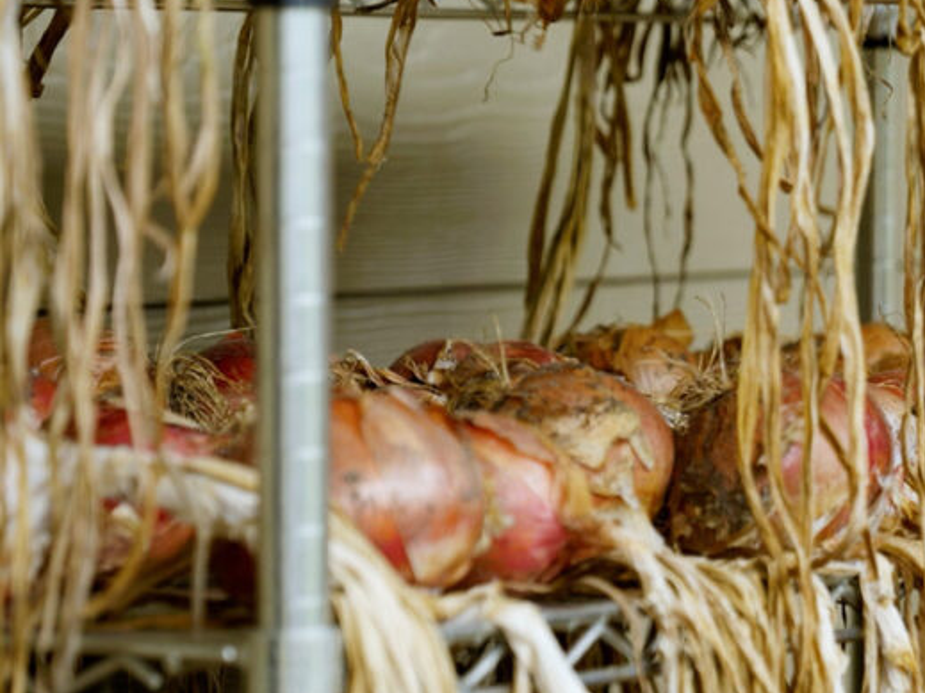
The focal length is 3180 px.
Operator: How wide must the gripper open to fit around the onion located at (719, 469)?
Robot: 0.3 feet.
